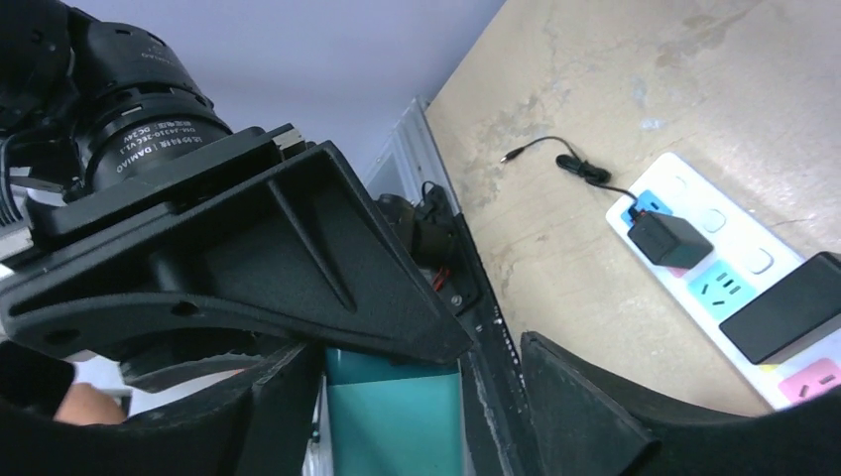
[request] in camera coordinates (x right, y down, z forward), what is the position of the white power strip? use cm.
[reply] (22.6, 1.3, 30.0)
[request] Work out the vector from the gripper's fingertips to the black plug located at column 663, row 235, giving x, y, z in cm along the camera axes x right, y down, z forward.
[reply] (16.7, -3.2, 15.3)
